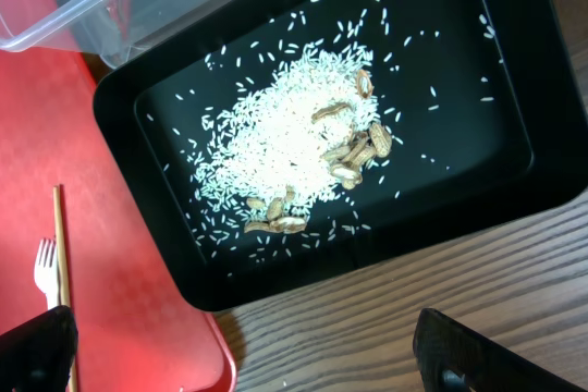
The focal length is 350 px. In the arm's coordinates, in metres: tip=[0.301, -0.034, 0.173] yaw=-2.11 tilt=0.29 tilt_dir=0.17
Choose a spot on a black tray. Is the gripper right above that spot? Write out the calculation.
Black tray: pixel (507, 145)
Going straight down, the gripper lands at: (291, 192)
Error right in the image ≈ 0.142 m
Error up in the image ≈ 0.039 m
Image right, in the arm's axes = (cos(yaw), sin(yaw)) = (cos(-2.11), sin(-2.11)) = (-0.513, -0.858)
Image up, in the arm's axes = (-sin(yaw), cos(yaw)) = (0.858, -0.513)
Move = error right × image right + error up × image up = 0.142 × (-0.513, -0.858) + 0.039 × (0.858, -0.513) = (-0.039, -0.142) m
Goal = tip + move = (0.301, -0.034) + (-0.039, -0.142) = (0.262, -0.176) m
Length of the move = √((-0.039)² + (-0.142)²) = 0.147 m
Lined up (within 0.02 m)? 0.147 ≥ 0.02, so no
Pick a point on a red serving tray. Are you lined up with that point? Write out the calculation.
Red serving tray: pixel (2, 139)
Going straight down, the gripper lands at: (291, 192)
Error right in the image ≈ -0.259 m
Error up in the image ≈ 0.035 m
Image right, in the arm's axes = (cos(yaw), sin(yaw)) = (cos(-2.11), sin(-2.11)) = (-0.513, -0.858)
Image up, in the arm's axes = (-sin(yaw), cos(yaw)) = (0.858, -0.513)
Move = error right × image right + error up × image up = -0.259 × (-0.513, -0.858) + 0.035 × (0.858, -0.513) = (0.163, 0.204) m
Goal = tip + move = (0.301, -0.034) + (0.163, 0.204) = (0.464, 0.170) m
Length of the move = √(0.163² + 0.204²) = 0.261 m
Lined up (within 0.02 m)? 0.261 ≥ 0.02, so no
